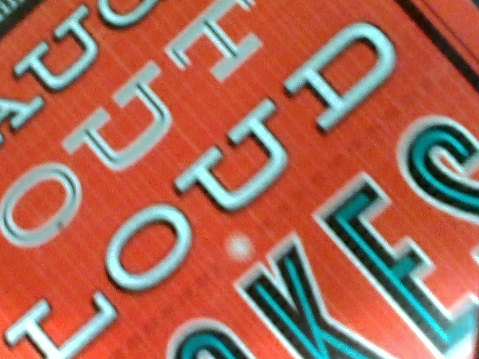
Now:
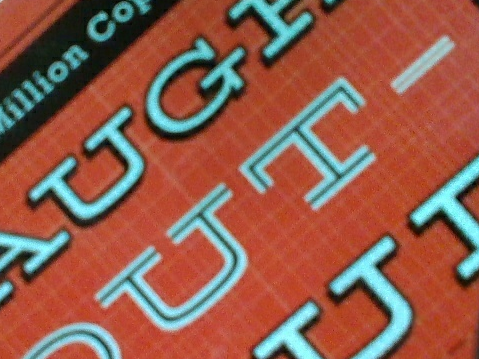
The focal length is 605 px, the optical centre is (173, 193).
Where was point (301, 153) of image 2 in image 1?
[209, 40]
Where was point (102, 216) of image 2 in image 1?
[67, 86]
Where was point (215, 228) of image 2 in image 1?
[148, 94]
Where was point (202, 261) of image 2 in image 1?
[139, 119]
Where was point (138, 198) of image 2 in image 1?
[92, 72]
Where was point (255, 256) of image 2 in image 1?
[176, 115]
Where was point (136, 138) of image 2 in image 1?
[91, 28]
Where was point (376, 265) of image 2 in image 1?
[261, 120]
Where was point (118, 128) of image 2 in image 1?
[78, 21]
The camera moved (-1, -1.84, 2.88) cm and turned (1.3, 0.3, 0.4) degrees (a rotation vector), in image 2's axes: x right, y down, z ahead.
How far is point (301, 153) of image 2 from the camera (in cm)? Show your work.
In image 1: (209, 40)
Lens distortion: small
Corrected for the turn = (209, 40) rotated by (-1.3, -0.3, -0.4) degrees = (205, 54)
Parallax in y = 54 − 153 = -99 px
Pixels from centre = 54 − 193 = -139 px
Depth = (focal length × move down − pixels from centre × move ahead) / parallax = (605 × (-1.84) − (-139) × 2.88) / (-99) = (-1113.2 − (-400.32)) / (-99) = -712.88 / (-99) = 7.2 cm
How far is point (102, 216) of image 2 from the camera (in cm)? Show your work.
In image 1: (67, 86)
Lens distortion: small
Corrected for the turn = (67, 86) rotated by (-1.3, -0.3, -0.4) degrees = (63, 101)
Parallax in y = 101 − 216 = -115 px
Pixels from centre = 101 − 193 = -92 px
Depth = (focal length × move down − pixels from centre × move ahead) / parallax = (605 × (-1.84) − (-92) × 2.88) / (-115) = (-1113.2 − (-264.96)) / (-115) = -848.24 / (-115) = 7.4 cm
